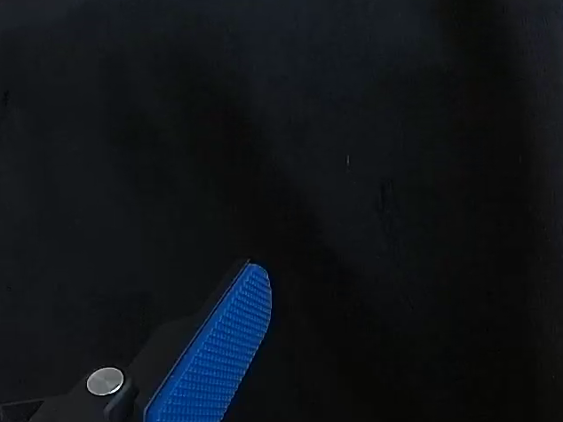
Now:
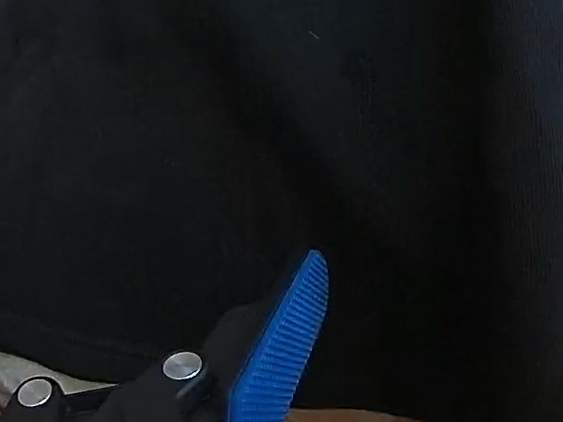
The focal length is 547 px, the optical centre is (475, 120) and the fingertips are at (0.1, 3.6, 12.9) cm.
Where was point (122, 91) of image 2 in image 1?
[127, 181]
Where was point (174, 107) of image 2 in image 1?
[186, 208]
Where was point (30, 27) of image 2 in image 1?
[20, 85]
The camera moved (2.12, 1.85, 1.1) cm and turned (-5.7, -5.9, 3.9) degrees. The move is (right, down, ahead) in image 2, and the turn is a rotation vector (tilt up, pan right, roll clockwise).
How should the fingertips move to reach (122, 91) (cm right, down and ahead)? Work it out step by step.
In image 1: (127, 181)
Lens distortion: too large to triangulate
Depth ≈ 14.8 cm
Right of the camera ≈ -11.3 cm
Down from the camera ≈ -0.9 cm
Offset = (right, down, depth) - fingertips = (-11.3, -0.9, 14.8) - (0.1, 3.6, 12.9) = (-11.4, -4.5, 1.9) cm
Would closing now pinch that exact spot? no
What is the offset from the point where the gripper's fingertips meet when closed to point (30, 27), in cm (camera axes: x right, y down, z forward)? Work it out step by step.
In image 1: (20, 85)
Lens distortion: too large to triangulate
Depth ≈ 17.7 cm
Right of the camera ≈ -19.4 cm
Down from the camera ≈ -4.1 cm
Offset = (right, down, depth) - fingertips = (-19.4, -4.1, 17.7) - (0.1, 3.6, 12.9) = (-19.5, -7.7, 4.8) cm
Would closing now pinch that exact spot? no
